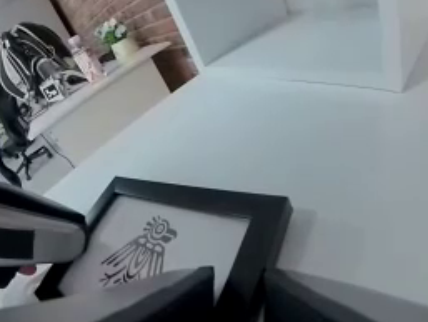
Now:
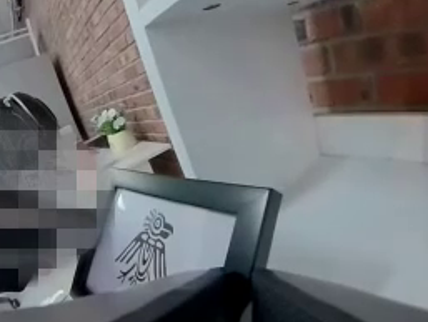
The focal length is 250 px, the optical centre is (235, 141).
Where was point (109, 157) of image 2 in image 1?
[115, 64]
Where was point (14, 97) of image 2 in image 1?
[19, 27]
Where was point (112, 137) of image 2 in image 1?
[116, 46]
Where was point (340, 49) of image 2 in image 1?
out of view
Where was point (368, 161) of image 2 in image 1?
[324, 10]
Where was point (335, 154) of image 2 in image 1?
[299, 10]
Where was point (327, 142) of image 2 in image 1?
[292, 1]
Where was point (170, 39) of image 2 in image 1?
out of view
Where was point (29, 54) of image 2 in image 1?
out of view
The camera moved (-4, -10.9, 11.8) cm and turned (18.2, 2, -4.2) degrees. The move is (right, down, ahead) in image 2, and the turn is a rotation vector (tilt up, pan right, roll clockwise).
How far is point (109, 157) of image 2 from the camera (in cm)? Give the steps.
Match in image 1: (115, 64)
Lens distortion: too large to triangulate
Depth by eye ~ 95.3 cm
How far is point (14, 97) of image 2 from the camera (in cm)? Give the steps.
Match in image 1: (19, 27)
Lens distortion: too large to triangulate
Depth by eye ~ 90.2 cm
